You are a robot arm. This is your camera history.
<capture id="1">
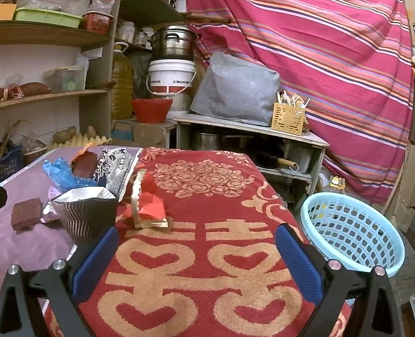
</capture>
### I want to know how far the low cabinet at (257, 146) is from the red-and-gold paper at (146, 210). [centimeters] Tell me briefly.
About 91.0 cm, straight-line.

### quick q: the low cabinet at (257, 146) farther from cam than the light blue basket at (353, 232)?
yes

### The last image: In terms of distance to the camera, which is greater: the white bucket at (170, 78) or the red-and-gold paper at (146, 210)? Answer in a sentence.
The white bucket is the more distant one.

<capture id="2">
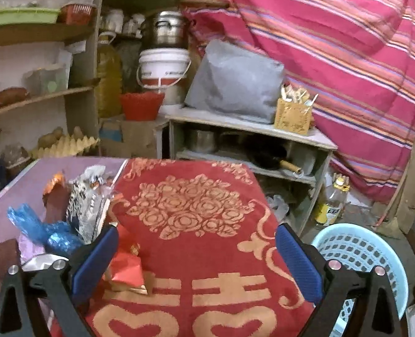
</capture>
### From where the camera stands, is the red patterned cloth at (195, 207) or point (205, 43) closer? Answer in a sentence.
The red patterned cloth at (195, 207) is closest.

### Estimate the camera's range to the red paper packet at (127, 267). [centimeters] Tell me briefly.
Estimated at 18.4 cm.

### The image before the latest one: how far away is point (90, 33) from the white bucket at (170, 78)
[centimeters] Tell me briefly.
Best guess: 54.3 cm.

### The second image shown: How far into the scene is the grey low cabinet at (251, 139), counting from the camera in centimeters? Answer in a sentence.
That's 103.1 cm.

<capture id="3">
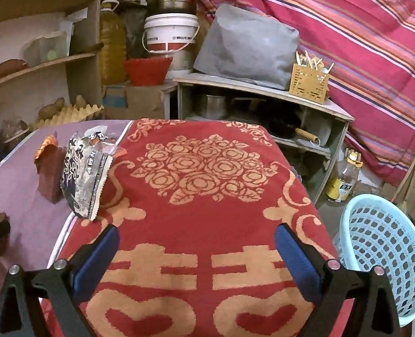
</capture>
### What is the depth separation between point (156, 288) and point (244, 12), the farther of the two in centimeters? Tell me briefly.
Close to 47.3 cm.

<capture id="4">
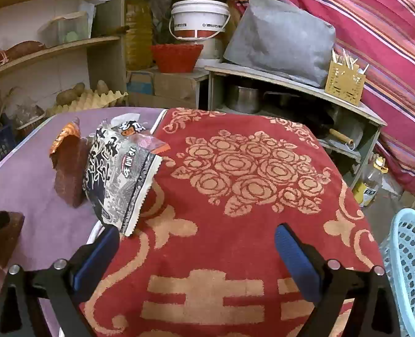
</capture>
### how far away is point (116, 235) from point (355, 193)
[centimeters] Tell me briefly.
Estimated: 115.9 cm.

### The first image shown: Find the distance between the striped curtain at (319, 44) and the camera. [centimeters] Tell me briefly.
Roughly 87.8 cm from the viewpoint.

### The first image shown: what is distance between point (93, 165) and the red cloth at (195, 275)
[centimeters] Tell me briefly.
Approximately 28.1 cm.

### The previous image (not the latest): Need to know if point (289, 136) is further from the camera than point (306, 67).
yes

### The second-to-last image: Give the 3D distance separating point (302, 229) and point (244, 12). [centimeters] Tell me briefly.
Best guess: 86.8 cm.

